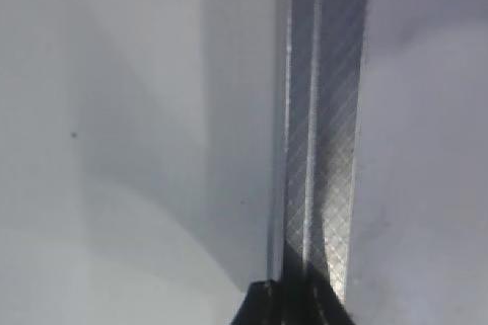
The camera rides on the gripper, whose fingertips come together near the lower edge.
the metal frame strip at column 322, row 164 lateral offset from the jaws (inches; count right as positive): 0.3
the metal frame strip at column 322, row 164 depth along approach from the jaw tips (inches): 0.6
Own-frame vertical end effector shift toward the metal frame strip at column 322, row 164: up
